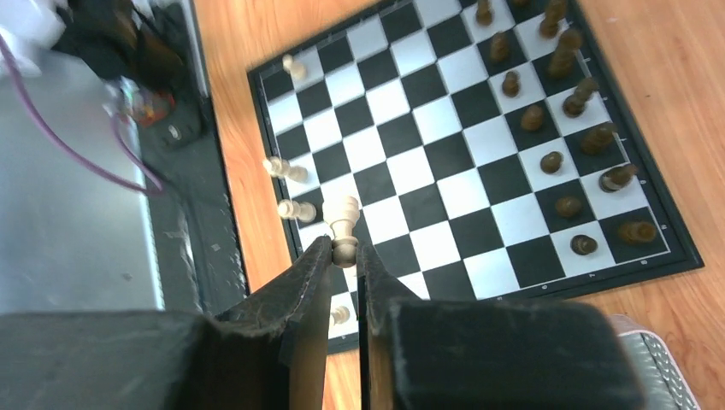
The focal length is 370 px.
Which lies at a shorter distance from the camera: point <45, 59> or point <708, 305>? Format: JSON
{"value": "point <708, 305>"}
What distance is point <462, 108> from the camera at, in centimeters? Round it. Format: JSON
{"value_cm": 32}
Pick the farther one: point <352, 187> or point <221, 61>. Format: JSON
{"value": "point <221, 61>"}
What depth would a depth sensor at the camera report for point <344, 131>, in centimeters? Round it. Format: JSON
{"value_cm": 36}
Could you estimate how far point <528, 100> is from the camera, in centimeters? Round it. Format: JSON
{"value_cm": 31}
